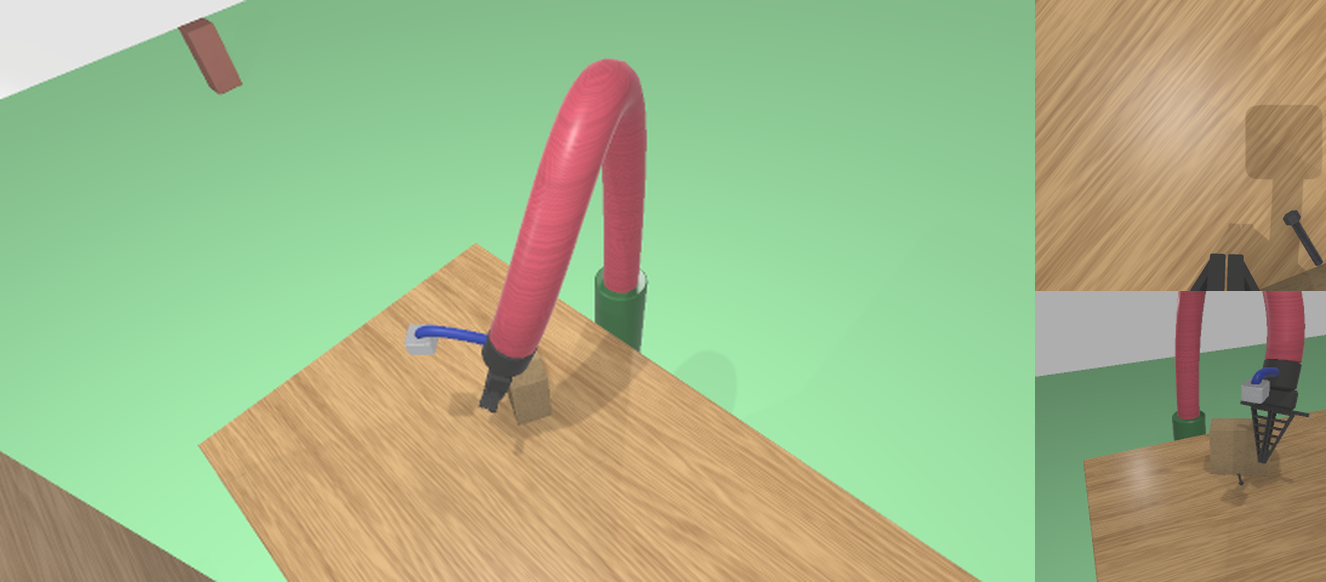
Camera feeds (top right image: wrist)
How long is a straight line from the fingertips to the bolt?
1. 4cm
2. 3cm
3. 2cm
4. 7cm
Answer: 4.
